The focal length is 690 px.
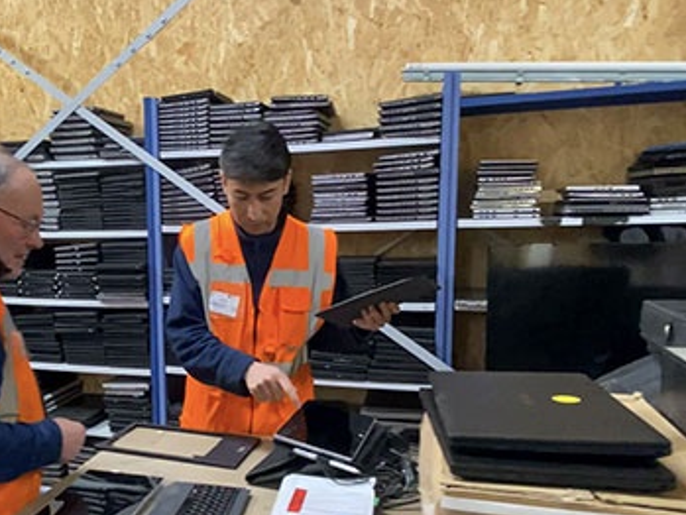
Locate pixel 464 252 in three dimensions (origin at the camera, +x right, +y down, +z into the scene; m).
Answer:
(0.52, -0.02, 3.32)

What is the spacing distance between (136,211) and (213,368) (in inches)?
63.9

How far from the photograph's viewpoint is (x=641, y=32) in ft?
10.5

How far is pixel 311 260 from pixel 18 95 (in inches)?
99.1

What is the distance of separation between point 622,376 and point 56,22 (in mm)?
3181

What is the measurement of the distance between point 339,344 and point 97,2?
98.0 inches

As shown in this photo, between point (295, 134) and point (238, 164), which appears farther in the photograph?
point (295, 134)

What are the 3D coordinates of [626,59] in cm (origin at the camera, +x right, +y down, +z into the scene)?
(112, -80, 319)

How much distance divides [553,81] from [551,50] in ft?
0.69

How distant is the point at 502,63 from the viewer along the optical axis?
3025 millimetres

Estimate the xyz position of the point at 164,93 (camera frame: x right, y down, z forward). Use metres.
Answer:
(-0.93, -0.84, 3.51)

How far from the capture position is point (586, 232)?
319cm

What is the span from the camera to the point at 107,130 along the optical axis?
10.3 ft

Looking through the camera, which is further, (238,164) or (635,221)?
(635,221)

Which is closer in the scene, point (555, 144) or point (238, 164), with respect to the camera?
point (238, 164)

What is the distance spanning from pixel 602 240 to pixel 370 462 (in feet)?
6.45

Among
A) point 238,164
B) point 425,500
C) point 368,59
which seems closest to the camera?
point 425,500

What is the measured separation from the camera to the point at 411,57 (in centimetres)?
331

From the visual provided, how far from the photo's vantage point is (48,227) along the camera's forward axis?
10.8 feet

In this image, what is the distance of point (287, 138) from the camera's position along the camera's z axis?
3050 mm

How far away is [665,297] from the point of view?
2791 millimetres

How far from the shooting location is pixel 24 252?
4.53 ft

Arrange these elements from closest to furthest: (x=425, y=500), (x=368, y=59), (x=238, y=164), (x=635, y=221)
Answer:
(x=425, y=500) → (x=238, y=164) → (x=635, y=221) → (x=368, y=59)
